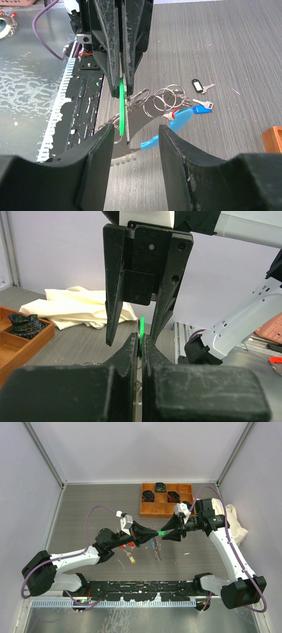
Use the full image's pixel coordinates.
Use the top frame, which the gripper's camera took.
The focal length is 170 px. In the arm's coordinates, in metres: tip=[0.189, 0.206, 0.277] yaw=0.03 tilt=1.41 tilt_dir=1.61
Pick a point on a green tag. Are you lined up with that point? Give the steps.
Green tag: pixel (121, 107)
Spot straight below the gripper: (142, 177)
Gap right in the image ≈ -0.008 m
Gap up in the image ≈ 0.000 m
Image right, in the arm's axes = (cos(yaw), sin(yaw)) = (cos(0.03), sin(0.03)) = (1.000, 0.030)
Image up, in the arm's axes = (-sin(yaw), cos(yaw)) = (-0.030, 1.000)
Move = gap right × image right + gap up × image up = -0.008 × (1.000, 0.030) + 0.000 × (-0.030, 1.000) = (-0.008, 0.000) m
Target = tip + move = (0.189, 0.206) + (-0.008, 0.000) = (0.181, 0.206) m
Length of the move = √((-0.008)² + 0.000²) = 0.008 m
Lined up (within 0.02 m)? 0.008 < 0.02, so yes
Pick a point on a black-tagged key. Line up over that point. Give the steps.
Black-tagged key: pixel (198, 86)
Spot straight below the gripper: (142, 177)
Gap right in the image ≈ 0.157 m
Gap up in the image ≈ 0.233 m
Image right, in the arm's axes = (cos(yaw), sin(yaw)) = (cos(0.03), sin(0.03)) = (1.000, 0.030)
Image up, in the arm's axes = (-sin(yaw), cos(yaw)) = (-0.030, 1.000)
Move = gap right × image right + gap up × image up = 0.157 × (1.000, 0.030) + 0.233 × (-0.030, 1.000) = (0.150, 0.238) m
Target = tip + move = (0.189, 0.206) + (0.150, 0.238) = (0.339, 0.444) m
Length of the move = √(0.150² + 0.238²) = 0.281 m
Already lined up (within 0.02 m)? 0.281 ≥ 0.02, so no
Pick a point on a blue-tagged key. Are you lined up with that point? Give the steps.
Blue-tagged key: pixel (201, 108)
Spot straight below the gripper: (142, 177)
Gap right in the image ≈ 0.155 m
Gap up in the image ≈ 0.163 m
Image right, in the arm's axes = (cos(yaw), sin(yaw)) = (cos(0.03), sin(0.03)) = (1.000, 0.030)
Image up, in the arm's axes = (-sin(yaw), cos(yaw)) = (-0.030, 1.000)
Move = gap right × image right + gap up × image up = 0.155 × (1.000, 0.030) + 0.163 × (-0.030, 1.000) = (0.150, 0.168) m
Target = tip + move = (0.189, 0.206) + (0.150, 0.168) = (0.339, 0.374) m
Length of the move = √(0.150² + 0.168²) = 0.225 m
Lined up (within 0.02 m)? 0.225 ≥ 0.02, so no
